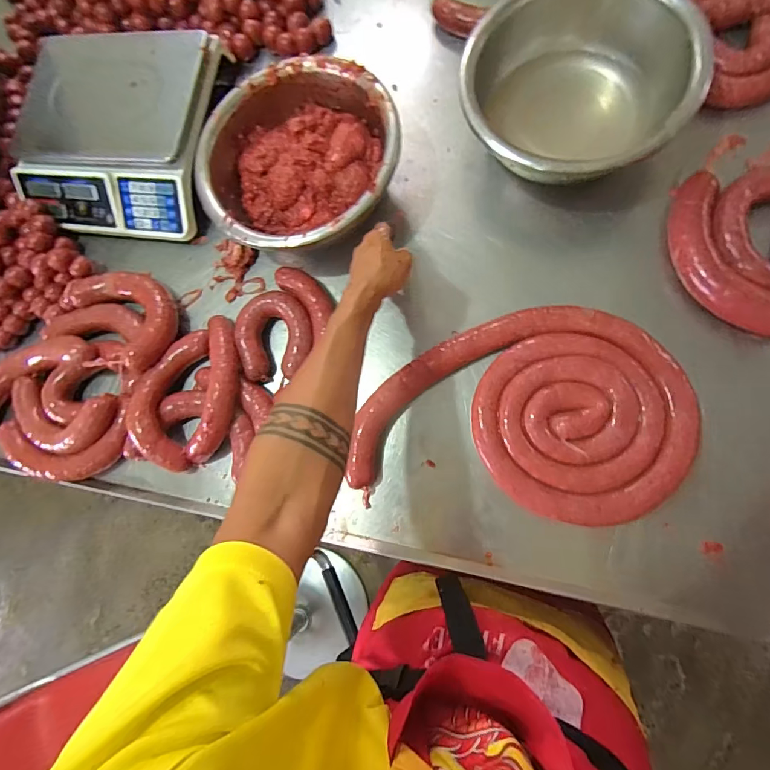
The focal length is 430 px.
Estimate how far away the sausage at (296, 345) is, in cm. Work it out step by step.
Opposite edges: (269, 291), (269, 381)
Physical size: about 13.6 cm
Size in pixels = 381 - 291 = 90 px
Distance from the camera = focal length * physical size / size in pixels = 430 * 13.6 / 90 = 65.0 cm
